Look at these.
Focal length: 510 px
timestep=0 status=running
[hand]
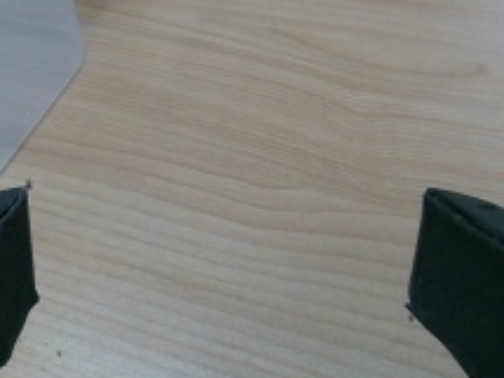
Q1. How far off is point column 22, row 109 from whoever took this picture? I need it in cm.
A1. Approx. 21.3 centimeters.

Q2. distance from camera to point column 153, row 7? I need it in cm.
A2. Approx. 26.8 centimeters.

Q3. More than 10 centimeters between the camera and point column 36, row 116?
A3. Yes.

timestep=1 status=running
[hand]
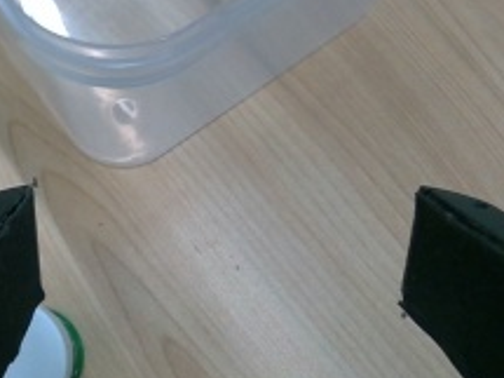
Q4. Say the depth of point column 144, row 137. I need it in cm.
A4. Approx. 20.6 centimeters.

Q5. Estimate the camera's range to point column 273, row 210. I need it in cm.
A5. Approx. 22.8 centimeters.

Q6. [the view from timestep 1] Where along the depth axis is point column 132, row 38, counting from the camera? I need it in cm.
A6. Approx. 23.7 centimeters.

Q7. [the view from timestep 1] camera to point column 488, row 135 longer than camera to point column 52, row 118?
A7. Yes.

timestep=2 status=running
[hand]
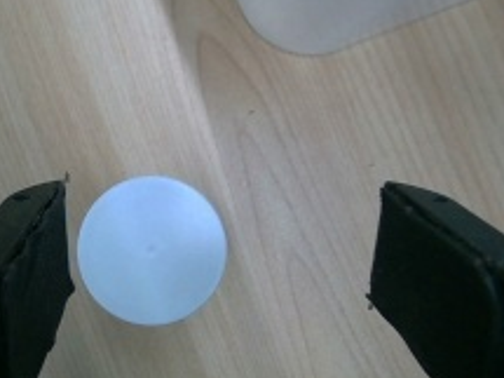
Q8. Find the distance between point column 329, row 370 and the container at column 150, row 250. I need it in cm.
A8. Approx. 9.9 centimeters.

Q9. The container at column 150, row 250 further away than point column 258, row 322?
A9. No.

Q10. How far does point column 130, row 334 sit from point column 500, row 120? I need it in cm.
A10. Approx. 16.3 centimeters.

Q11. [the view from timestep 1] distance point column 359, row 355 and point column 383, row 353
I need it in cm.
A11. Approx. 1.0 centimeters.

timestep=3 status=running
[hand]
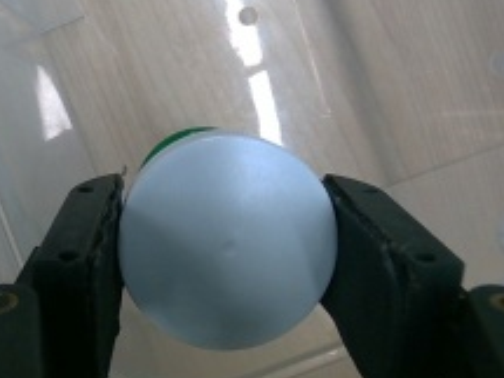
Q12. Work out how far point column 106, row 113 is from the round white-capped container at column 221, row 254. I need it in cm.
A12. Approx. 10.3 centimeters.

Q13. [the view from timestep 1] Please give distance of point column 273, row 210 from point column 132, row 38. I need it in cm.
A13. Approx. 10.5 centimeters.

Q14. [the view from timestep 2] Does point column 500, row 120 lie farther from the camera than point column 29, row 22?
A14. Yes.

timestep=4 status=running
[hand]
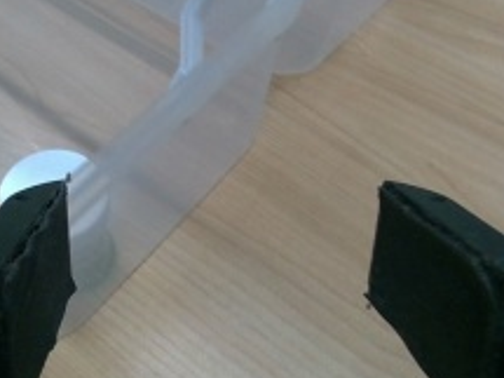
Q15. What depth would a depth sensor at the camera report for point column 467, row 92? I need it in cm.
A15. Approx. 32.6 centimeters.

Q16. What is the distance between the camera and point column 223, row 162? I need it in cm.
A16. Approx. 25.7 centimeters.

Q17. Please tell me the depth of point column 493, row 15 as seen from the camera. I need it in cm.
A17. Approx. 37.4 centimeters.

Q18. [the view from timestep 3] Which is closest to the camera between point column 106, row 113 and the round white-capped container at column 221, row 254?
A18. The round white-capped container at column 221, row 254.

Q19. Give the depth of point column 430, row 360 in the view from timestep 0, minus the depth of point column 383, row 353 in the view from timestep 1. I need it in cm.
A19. -6.3 centimeters.

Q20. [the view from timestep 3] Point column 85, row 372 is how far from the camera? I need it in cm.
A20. Approx. 7.2 centimeters.

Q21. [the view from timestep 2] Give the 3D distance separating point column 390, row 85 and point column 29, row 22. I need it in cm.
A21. Approx. 13.8 centimeters.

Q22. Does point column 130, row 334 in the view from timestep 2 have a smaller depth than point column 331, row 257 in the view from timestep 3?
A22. No.

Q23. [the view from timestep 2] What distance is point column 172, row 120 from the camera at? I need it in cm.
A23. Approx. 18.7 centimeters.

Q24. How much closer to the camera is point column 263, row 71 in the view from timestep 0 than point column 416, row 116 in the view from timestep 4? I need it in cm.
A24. 7.1 centimeters.

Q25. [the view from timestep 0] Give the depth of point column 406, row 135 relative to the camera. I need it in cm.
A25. Approx. 21.5 centimeters.

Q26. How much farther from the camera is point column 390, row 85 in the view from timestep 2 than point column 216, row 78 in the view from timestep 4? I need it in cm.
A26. 3.1 centimeters.

